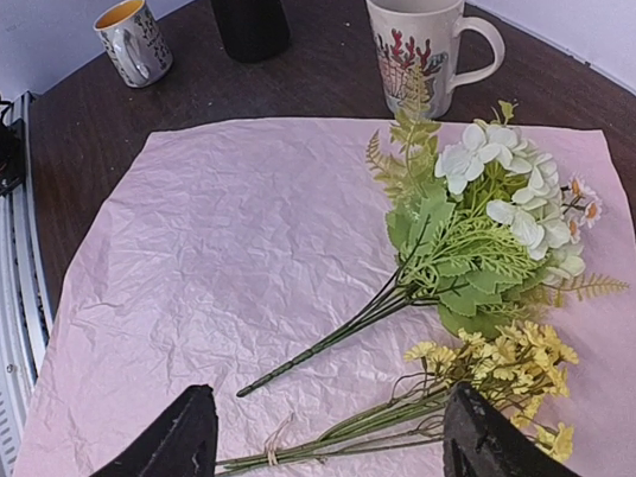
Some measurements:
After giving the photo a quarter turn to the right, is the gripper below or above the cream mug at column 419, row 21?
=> above
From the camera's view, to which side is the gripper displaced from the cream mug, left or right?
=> left
